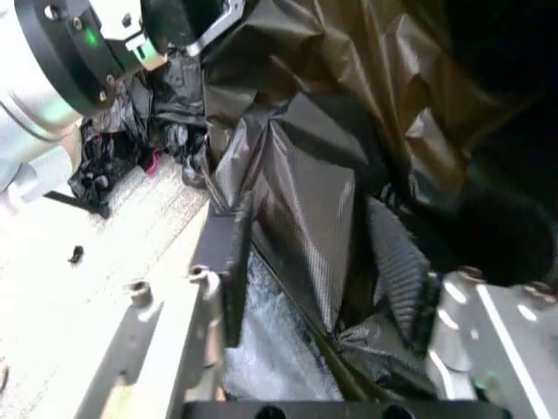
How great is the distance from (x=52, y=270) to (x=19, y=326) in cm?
13.5

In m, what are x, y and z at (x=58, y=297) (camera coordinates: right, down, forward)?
(-0.632, 0.190, 0.804)

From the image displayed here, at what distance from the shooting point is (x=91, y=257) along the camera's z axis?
834 millimetres

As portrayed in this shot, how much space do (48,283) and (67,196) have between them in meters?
0.201

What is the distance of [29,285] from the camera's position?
2.800 feet

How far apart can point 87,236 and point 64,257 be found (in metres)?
0.083

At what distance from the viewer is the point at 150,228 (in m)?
0.821

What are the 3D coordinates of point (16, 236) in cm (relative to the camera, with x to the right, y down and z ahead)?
(-91.7, 7.3, 97.6)

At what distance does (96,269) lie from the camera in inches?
31.91

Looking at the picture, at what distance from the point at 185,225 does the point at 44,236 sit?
543mm

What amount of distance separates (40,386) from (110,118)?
0.575 metres

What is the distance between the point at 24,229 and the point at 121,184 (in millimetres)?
391

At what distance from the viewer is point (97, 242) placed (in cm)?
85.5

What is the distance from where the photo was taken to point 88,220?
90.5 centimetres

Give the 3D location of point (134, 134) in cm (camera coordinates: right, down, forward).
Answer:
(-44.6, -17.3, 87.5)

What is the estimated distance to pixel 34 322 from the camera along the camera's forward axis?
2.585 feet

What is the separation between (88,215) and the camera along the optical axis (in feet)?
3.005

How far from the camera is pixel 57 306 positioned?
789 millimetres
